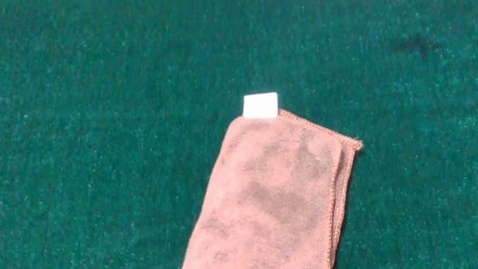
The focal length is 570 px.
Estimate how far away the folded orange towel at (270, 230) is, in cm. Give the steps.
Real size ≈ 9.6 cm
Opposite edges: (200, 214), (337, 245)
Size in pixels = √((337 - 200)² + (245 - 214)²) = 140 px
Distance = focal length × real size / size in pixels = 570 × 9.6 / 140 = 39.1 cm
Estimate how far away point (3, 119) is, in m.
0.451
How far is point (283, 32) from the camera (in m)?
0.507
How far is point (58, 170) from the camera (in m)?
0.427
